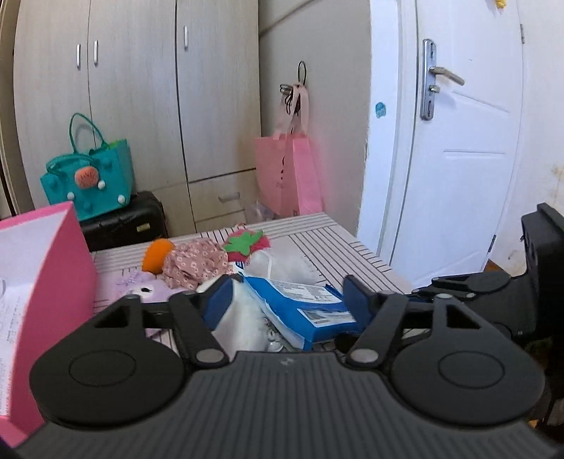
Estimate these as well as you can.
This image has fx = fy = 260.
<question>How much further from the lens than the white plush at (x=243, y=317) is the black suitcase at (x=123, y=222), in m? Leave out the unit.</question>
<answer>0.563</answer>
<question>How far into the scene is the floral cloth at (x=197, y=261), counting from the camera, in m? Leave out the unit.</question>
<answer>0.254</answer>
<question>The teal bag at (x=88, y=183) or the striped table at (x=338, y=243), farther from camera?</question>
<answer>teal bag</answer>
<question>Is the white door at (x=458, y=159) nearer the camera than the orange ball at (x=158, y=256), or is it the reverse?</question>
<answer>orange ball</answer>
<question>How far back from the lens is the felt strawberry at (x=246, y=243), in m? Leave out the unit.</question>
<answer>0.322</answer>
